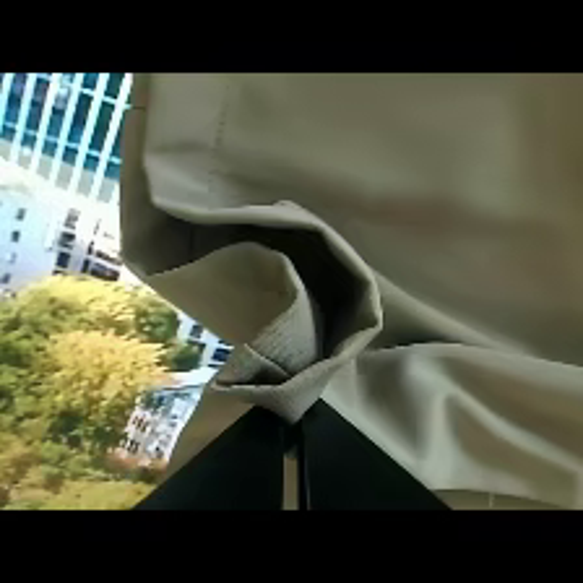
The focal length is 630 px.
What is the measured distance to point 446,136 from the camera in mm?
182

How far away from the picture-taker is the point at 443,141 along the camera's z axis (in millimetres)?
182
